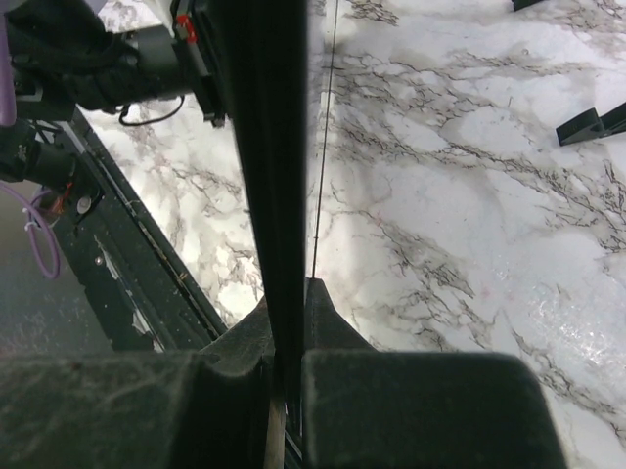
1. Find the distance between the spot at pixel column 168, row 239 and the camera. Spell it out.
Fifty centimetres.
2. Is the spot at pixel column 417, row 177 out past 52 centimetres from the camera? Reply YES or NO.
NO.
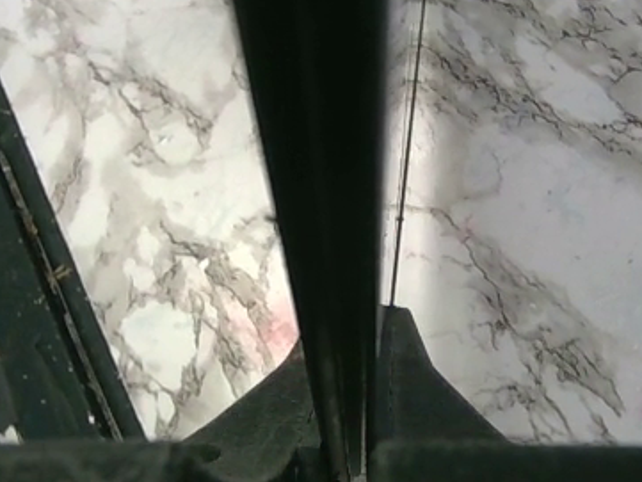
3. Find the distance between the spot at pixel column 532, row 203 and the camera. Spell it out.
Thirty-four centimetres.
4. Is the spot at pixel column 559, row 56 out past 60 centimetres from the camera? Reply YES or NO.
NO.
